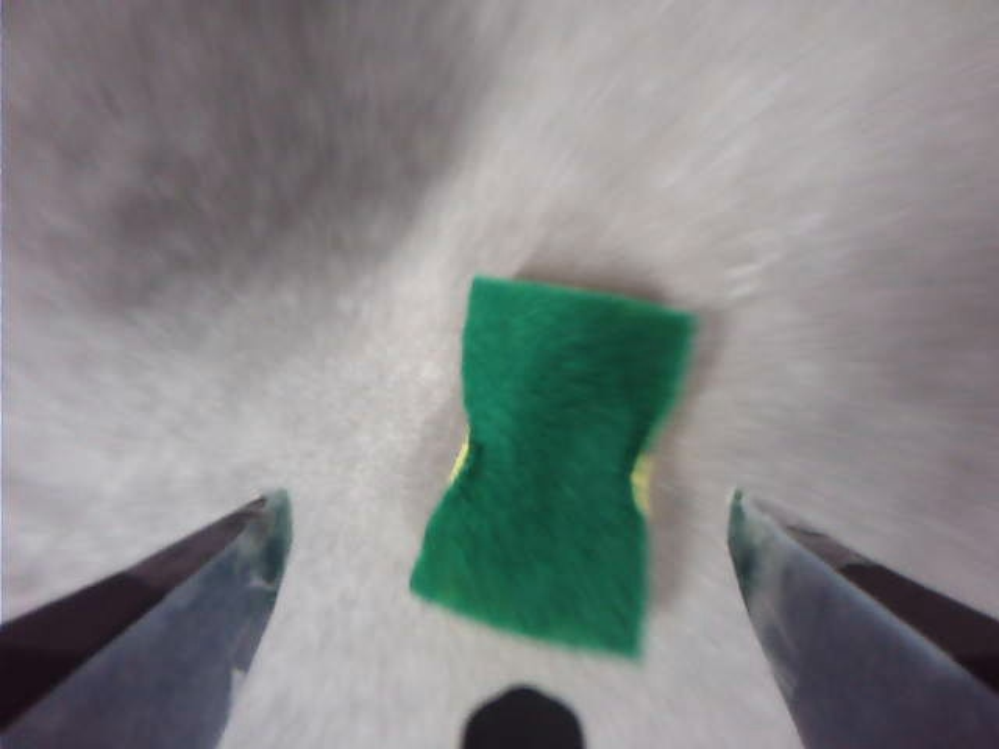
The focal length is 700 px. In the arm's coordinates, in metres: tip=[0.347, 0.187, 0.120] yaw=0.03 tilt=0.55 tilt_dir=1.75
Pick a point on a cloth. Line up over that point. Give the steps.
Cloth: at (554, 459)
Where the gripper would land: (530, 503)
Offset right in the image ≈ 0.006 m
Offset up in the image ≈ 0.013 m
Image right, in the arm's axes = (cos(yaw), sin(yaw)) = (cos(0.03), sin(0.03)) = (1.000, 0.030)
Image up, in the arm's axes = (-sin(yaw), cos(yaw)) = (-0.030, 1.000)
Move = offset right · image right + offset up · image up = 0.006 · (1.000, 0.030) + 0.013 · (-0.030, 1.000) = (0.006, 0.013) m
New position = tip + move = (0.347, 0.187) + (0.006, 0.013) = (0.353, 0.200) m
Distance to move = √(0.006² + 0.013²) = 0.014 m
Lined up before the move (within 0.02 m)? 0.014 < 0.02, so yes
